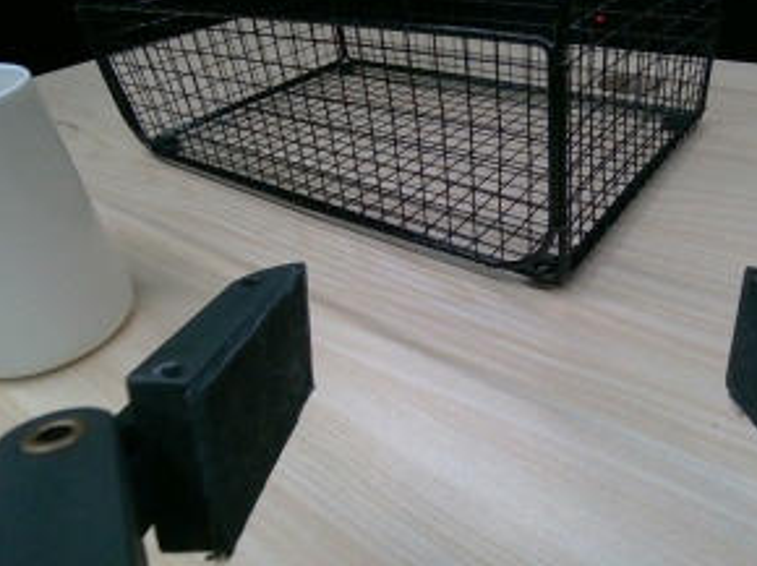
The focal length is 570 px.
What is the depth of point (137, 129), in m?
0.379
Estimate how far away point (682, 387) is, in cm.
19.4
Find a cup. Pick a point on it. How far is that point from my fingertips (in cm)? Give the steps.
Where the fingertips would meet: pixel (508, 285), depth ≈ 11.2 cm
Cup: pixel (1, 220), depth ≈ 18.7 cm
Forward = object depth − fingertip depth = 18.7 − 11.2 = 7.5 cm
Right of the fingertips ≈ -16.3 cm
Down from the fingertips ≈ -1.7 cm
Distance = √(forward² + right² + down²) = √(7.5² + (-16.3)² + (-1.7)²) = 18.0 cm
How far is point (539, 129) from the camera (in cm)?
37.4
